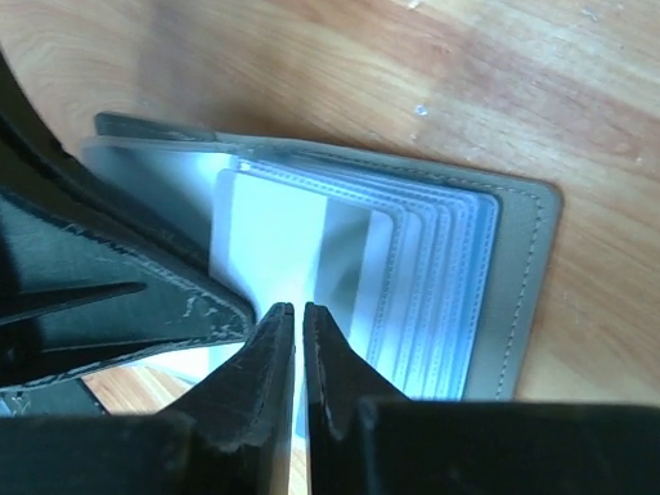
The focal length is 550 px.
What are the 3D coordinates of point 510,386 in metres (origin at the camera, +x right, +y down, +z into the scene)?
(0.048, 0.037, 0.151)

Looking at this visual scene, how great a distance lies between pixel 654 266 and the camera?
0.125m

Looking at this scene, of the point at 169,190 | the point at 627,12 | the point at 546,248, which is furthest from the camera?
the point at 169,190

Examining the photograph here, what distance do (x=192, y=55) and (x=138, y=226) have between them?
2.87 inches

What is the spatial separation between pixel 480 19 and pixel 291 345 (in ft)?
0.293

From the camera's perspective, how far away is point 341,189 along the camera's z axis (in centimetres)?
15.3

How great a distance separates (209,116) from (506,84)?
11.1 cm

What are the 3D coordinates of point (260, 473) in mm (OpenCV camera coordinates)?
(-8, 27, 65)

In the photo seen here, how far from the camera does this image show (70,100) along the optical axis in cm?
26.3

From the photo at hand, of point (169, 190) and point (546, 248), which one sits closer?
point (546, 248)

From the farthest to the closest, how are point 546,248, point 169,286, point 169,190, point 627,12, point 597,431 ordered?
point 169,190, point 169,286, point 546,248, point 627,12, point 597,431

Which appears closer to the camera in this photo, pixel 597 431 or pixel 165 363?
pixel 597 431

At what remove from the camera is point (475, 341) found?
0.496 ft

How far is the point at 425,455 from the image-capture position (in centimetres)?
3.2

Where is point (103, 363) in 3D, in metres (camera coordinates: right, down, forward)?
(-0.070, 0.036, 0.166)

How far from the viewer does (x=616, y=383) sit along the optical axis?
0.136 meters

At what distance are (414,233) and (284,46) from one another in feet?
0.241

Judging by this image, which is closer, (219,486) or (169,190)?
(219,486)

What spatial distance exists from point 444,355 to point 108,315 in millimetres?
100

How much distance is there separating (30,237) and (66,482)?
0.456 feet

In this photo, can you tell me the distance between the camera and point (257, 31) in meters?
0.178

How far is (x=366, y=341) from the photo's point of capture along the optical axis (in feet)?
0.522

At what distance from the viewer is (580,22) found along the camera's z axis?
0.398 feet
